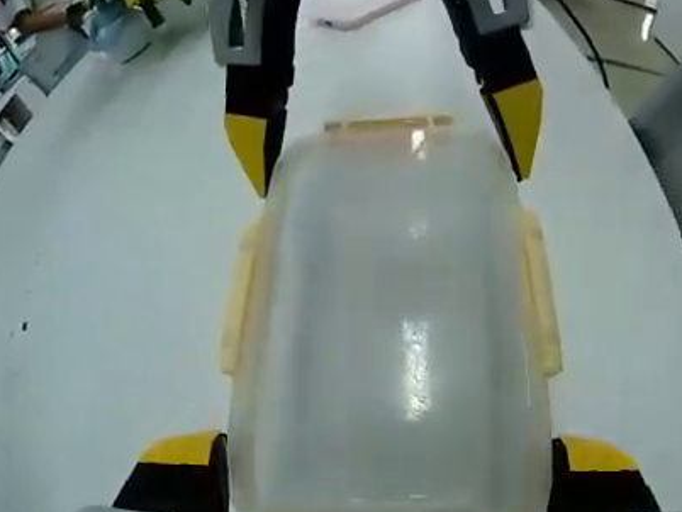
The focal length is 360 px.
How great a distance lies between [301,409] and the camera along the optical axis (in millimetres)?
141

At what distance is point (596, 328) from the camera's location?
0.161m

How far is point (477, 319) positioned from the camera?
0.147m

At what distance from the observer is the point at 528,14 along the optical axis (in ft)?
0.309

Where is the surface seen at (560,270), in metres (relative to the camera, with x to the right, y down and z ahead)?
(0.128, 0.007, 0.183)

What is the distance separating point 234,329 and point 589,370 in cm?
17.7

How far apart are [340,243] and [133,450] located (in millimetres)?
195

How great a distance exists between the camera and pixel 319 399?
0.144 m

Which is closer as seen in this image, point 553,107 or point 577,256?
point 577,256

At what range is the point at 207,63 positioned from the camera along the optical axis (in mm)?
415

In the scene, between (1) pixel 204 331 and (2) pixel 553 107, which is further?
(2) pixel 553 107

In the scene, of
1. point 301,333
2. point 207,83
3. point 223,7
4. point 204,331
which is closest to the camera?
point 223,7

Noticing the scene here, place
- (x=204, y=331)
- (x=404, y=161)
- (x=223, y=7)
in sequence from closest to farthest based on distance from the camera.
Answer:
(x=223, y=7), (x=404, y=161), (x=204, y=331)

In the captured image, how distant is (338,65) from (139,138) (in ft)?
0.787

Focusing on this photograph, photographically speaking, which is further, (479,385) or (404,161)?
(404,161)

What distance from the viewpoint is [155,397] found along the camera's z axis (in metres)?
0.200

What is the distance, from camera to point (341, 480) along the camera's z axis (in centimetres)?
12.2

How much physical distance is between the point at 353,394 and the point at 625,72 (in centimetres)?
222.8

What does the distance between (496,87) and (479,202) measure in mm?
65

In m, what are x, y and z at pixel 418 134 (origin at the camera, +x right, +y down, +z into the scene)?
(0.039, -0.065, 0.180)

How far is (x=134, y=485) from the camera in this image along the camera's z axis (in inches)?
2.68

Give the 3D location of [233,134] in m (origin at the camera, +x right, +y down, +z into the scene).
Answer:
(-0.047, -0.052, 0.144)

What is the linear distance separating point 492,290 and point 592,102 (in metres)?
0.245
